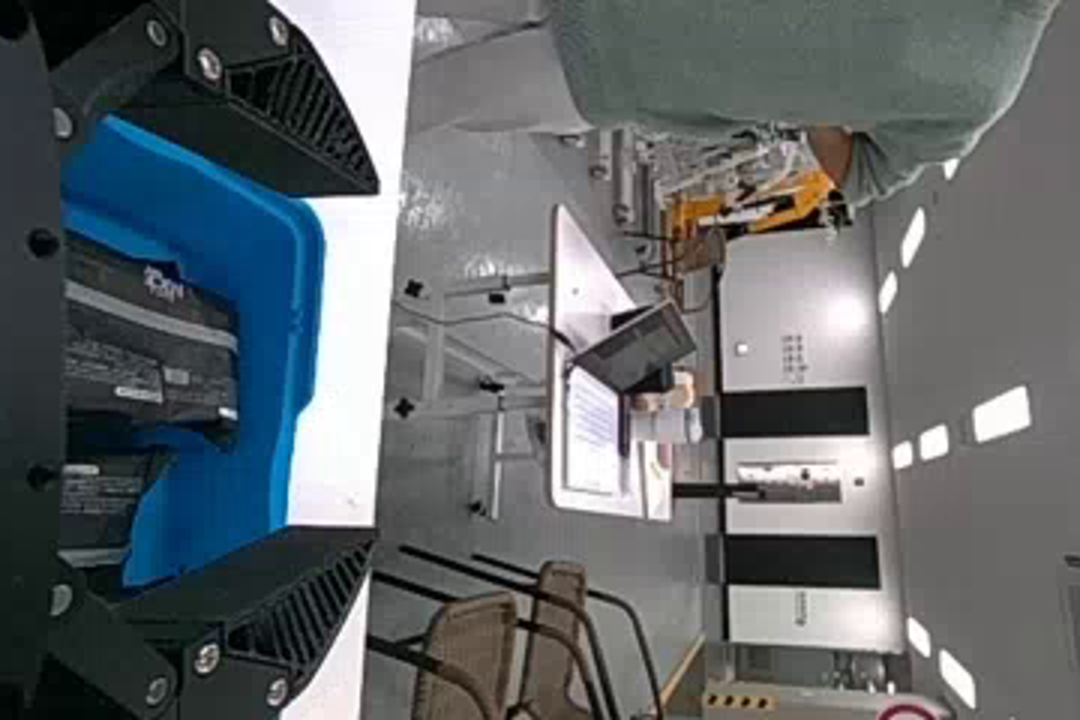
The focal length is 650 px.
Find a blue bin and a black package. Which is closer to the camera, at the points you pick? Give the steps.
Blue bin: pixel (160, 202), depth ≈ 34.0 cm
Black package: pixel (106, 481), depth ≈ 30.3 cm
Comparison: 30.3 < 34.0
Closer to the camera: black package
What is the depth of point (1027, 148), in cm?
421.8
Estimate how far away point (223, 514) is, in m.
0.359
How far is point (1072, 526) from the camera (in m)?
3.745
